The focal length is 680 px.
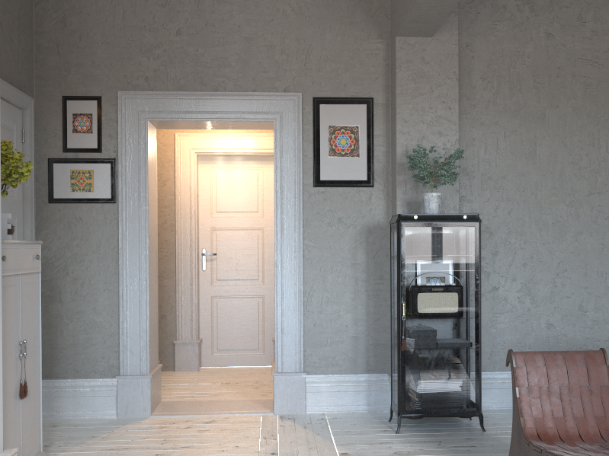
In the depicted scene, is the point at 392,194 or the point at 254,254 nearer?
the point at 392,194

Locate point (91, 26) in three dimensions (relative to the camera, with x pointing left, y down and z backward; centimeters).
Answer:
(157, -148, -505)

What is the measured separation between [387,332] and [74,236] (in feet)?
7.99

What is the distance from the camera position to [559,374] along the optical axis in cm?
337

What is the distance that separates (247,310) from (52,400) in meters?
2.45

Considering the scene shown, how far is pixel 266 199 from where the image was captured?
704 cm

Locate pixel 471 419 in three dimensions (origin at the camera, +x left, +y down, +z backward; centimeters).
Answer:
(-120, 137, -477)

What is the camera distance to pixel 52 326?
196 inches

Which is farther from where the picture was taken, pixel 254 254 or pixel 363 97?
pixel 254 254

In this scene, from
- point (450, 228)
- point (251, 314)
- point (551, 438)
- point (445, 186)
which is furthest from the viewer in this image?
point (251, 314)

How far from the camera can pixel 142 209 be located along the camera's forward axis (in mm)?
5011

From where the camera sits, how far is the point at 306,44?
5.12 metres

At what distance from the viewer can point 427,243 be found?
4490 millimetres

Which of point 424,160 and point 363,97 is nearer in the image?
point 424,160

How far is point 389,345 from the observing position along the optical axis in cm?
508

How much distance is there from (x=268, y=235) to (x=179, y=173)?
110 cm

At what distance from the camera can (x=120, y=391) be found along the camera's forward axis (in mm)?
4933

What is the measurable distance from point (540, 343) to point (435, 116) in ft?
6.31

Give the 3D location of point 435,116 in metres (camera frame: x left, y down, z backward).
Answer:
(-0.96, -0.81, -4.95)

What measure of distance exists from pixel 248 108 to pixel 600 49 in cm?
275

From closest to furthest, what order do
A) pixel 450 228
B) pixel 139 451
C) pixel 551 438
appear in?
1. pixel 551 438
2. pixel 139 451
3. pixel 450 228

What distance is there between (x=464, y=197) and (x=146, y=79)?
2540 millimetres

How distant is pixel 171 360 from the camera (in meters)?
6.78
